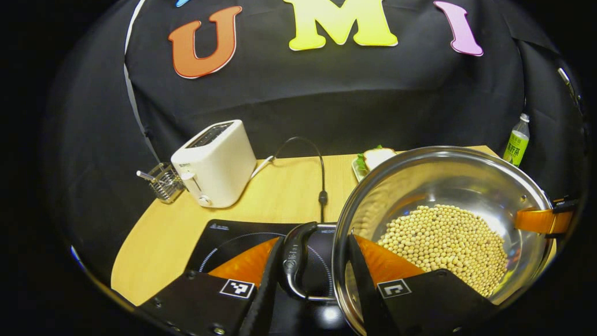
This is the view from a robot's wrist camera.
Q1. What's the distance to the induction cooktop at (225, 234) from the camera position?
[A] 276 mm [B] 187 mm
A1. [A] 276 mm

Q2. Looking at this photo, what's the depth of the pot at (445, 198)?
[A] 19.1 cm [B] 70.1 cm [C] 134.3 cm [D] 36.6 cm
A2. [A] 19.1 cm

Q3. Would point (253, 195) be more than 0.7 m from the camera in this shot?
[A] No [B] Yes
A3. [A] No

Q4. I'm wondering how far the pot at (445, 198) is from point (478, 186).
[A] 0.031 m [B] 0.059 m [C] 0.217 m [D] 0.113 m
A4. [B] 0.059 m

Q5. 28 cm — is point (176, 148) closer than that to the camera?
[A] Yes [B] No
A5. [B] No

